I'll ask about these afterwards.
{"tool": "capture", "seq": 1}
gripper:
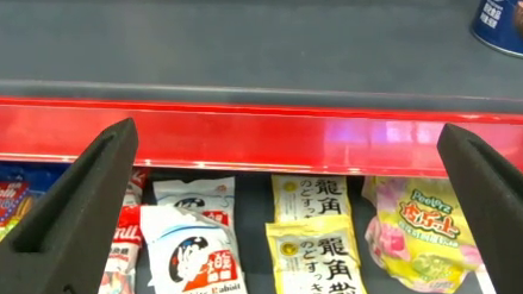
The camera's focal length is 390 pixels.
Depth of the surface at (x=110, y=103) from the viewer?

195 mm

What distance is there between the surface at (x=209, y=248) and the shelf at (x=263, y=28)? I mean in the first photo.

294 mm

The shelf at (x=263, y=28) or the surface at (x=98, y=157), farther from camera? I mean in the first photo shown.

the shelf at (x=263, y=28)

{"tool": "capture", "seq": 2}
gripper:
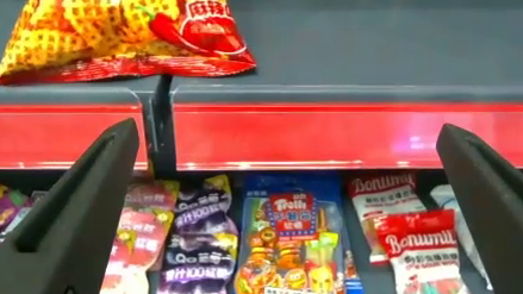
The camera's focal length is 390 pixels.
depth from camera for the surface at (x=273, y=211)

510 mm

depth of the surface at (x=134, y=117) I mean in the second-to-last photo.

195 mm

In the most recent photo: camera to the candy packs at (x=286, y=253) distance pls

471 mm

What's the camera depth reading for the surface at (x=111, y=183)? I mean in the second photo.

99 mm

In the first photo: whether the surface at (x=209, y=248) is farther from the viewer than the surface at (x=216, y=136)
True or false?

true

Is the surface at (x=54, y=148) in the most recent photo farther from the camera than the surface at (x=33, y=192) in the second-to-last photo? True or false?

false

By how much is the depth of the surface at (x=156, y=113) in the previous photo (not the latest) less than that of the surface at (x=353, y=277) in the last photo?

278 mm

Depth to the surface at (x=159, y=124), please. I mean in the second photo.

202 mm

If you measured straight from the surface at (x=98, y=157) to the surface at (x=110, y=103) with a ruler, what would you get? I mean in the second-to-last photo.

95 mm

